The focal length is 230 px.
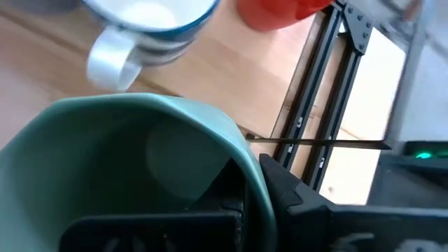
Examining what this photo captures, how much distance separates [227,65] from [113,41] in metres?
0.139

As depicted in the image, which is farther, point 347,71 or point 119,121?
point 347,71

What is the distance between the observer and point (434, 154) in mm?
1462

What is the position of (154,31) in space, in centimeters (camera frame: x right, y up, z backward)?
(-3.8, 5.0, -11.8)

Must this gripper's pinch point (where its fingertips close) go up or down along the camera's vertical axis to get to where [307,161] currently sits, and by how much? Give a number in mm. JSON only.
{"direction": "down", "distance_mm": 30}

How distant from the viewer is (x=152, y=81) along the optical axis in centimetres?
21.3

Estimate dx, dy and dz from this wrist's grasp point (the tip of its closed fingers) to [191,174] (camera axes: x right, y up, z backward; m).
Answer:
(-0.033, -0.011, -0.033)

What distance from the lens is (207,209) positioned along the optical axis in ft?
0.195

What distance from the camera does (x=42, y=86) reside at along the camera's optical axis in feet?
0.723

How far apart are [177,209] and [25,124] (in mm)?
187

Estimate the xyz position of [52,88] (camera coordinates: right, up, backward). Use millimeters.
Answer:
(-174, 38, -223)

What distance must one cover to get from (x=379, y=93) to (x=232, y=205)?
1.360 feet

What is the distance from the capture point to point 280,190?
70 millimetres

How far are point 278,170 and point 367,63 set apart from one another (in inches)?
14.82

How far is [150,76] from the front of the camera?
213mm

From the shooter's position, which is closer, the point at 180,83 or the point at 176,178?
the point at 176,178

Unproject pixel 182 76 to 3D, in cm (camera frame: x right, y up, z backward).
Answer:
(-4.5, 4.9, -22.3)

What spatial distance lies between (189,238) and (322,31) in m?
0.368

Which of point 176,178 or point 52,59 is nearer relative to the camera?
point 176,178

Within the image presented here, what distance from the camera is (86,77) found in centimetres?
23.4

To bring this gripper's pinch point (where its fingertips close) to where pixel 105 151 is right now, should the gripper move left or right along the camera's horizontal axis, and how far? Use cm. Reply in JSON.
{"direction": "left", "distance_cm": 7.3}

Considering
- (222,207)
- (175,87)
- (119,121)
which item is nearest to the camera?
(222,207)

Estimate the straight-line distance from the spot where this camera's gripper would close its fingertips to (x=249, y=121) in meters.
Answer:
0.141

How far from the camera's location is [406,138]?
1.654 m

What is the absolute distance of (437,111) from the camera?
5.897ft

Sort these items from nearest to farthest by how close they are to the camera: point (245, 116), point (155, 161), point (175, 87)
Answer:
point (155, 161), point (175, 87), point (245, 116)

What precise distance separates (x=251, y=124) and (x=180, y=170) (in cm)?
12.2
